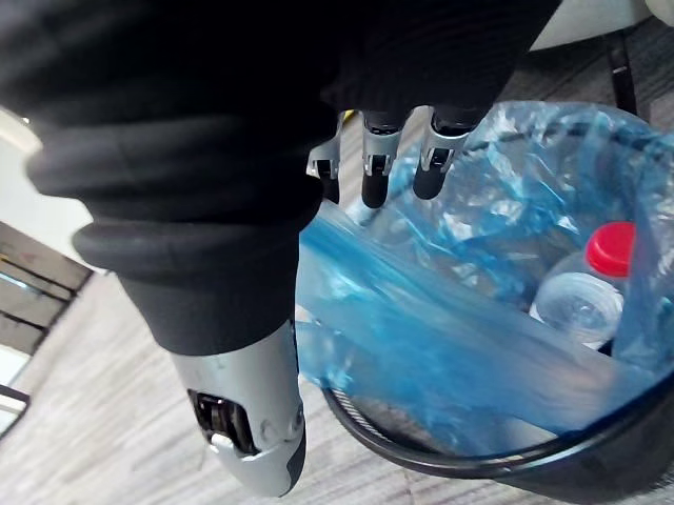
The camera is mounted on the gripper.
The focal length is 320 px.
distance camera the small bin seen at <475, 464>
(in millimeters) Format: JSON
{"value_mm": 156}

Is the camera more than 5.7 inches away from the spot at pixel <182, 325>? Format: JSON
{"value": false}

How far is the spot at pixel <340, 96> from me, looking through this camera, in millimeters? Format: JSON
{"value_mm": 61}

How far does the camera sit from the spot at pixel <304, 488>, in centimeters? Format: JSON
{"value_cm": 45.6}

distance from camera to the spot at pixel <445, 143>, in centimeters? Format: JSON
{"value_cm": 13.3}

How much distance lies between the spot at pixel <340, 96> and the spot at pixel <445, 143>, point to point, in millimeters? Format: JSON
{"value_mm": 88}

